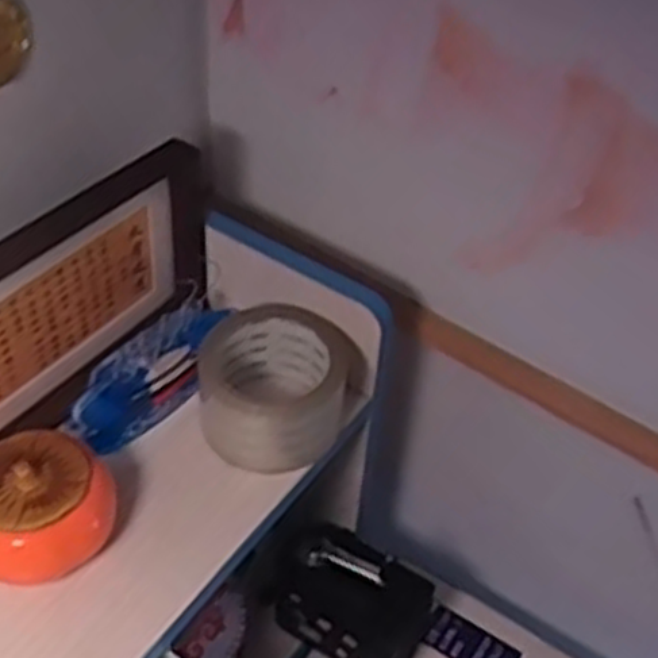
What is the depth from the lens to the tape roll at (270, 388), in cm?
68.6
